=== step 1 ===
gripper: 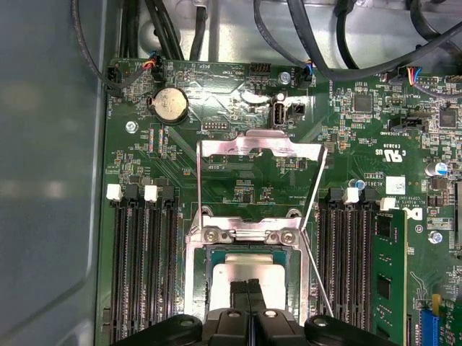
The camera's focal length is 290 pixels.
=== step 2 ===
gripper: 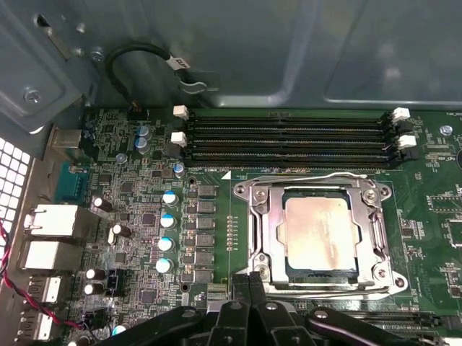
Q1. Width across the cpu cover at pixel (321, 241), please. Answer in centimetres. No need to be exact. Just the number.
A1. 5

